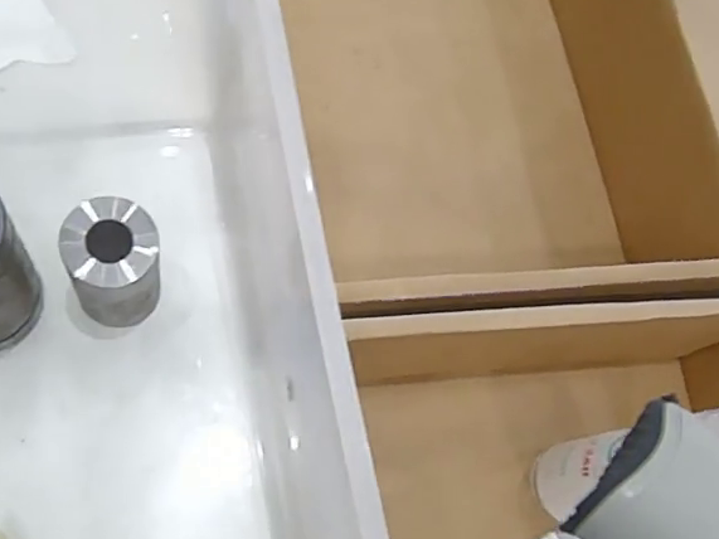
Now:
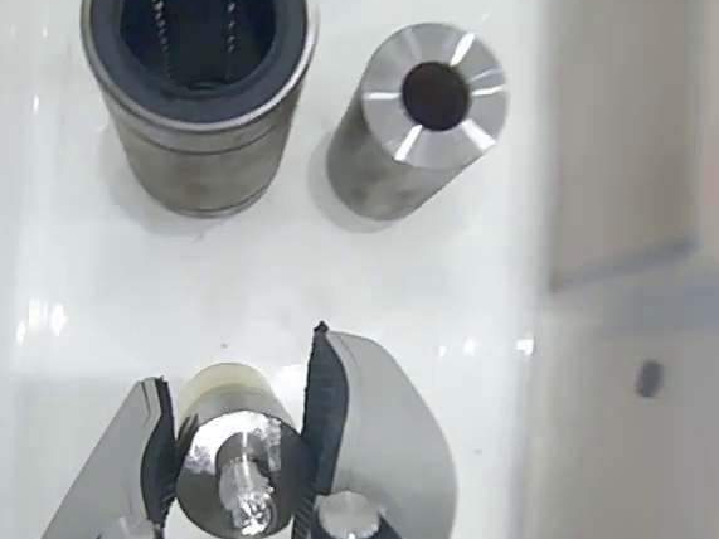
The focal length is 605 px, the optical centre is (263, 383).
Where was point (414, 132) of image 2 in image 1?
[98, 266]
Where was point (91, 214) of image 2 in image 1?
out of view
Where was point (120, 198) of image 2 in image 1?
out of view
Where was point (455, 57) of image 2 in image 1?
[119, 214]
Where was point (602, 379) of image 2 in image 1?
[282, 400]
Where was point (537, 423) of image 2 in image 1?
[271, 446]
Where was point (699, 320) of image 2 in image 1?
[294, 342]
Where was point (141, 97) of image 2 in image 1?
out of view
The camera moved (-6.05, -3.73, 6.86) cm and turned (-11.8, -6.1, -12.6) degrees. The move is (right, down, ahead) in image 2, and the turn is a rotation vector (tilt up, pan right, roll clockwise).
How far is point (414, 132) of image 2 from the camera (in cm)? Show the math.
Same point in image 1: (98, 266)
Lens distortion: small
Without the rotation = (98, 266) rotated by (11.8, 6.1, 12.6) degrees = (201, 106)
Disparity in x = 201 - 414 = -213 px
Pixels from centre = 201 - 263 = -62 px
Depth = (focal length * move right - pixels from centre * move ahead) / disparity = (605 * (-6.05) - (-62) * 6.86) / (-213) = (-3660.25 - (-425.32)) / (-213) = -3234.93 / (-213) = 15.2 cm
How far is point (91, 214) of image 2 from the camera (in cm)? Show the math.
Same point in image 1: out of view, so can't triangulate
Depth by eye ≈ 19.5 cm
